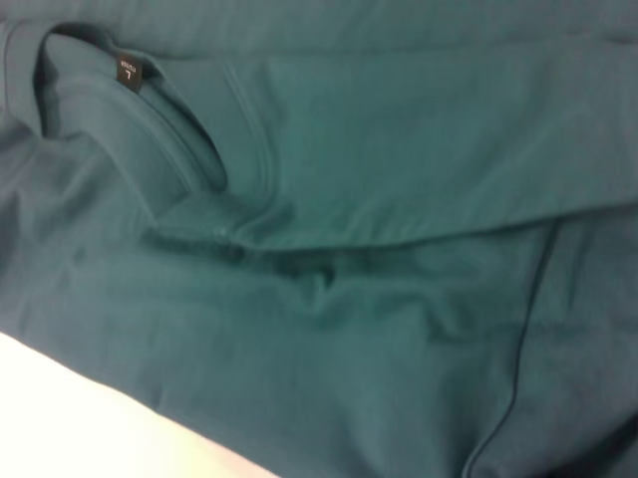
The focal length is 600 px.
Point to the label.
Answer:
(131, 73)

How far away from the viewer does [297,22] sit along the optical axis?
28.2 centimetres

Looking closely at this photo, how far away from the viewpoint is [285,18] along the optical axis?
286 millimetres

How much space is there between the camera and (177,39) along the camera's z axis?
1.048ft

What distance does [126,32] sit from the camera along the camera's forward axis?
1.116 feet
